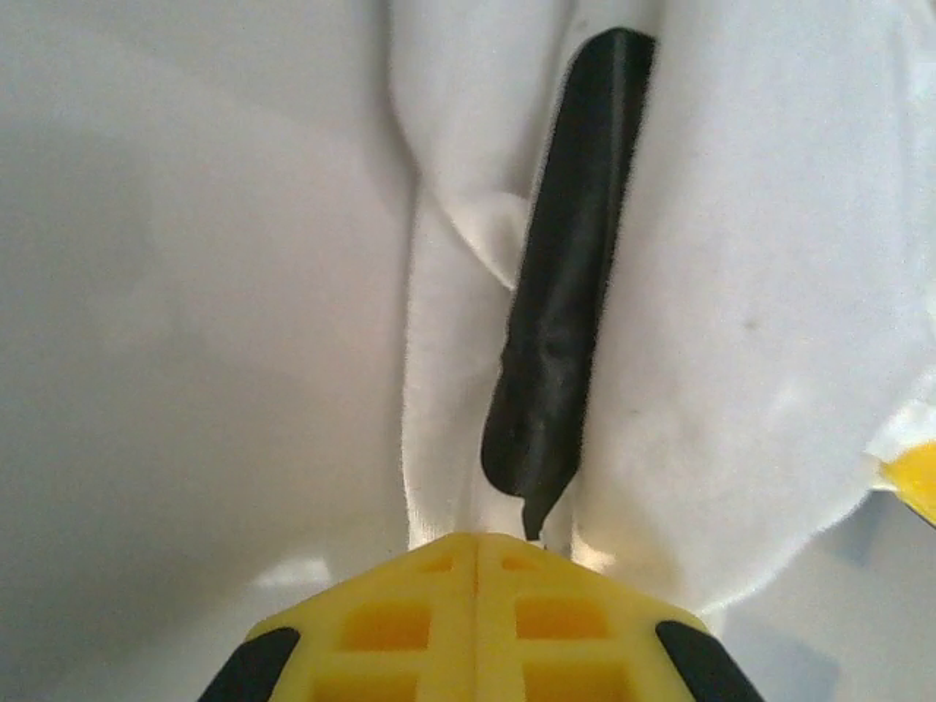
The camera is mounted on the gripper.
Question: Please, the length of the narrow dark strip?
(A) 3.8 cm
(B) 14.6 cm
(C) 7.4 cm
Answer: (C)

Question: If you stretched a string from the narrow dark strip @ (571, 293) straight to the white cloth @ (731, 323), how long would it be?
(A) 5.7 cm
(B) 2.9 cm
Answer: (B)

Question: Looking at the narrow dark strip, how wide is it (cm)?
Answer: 1.4 cm.

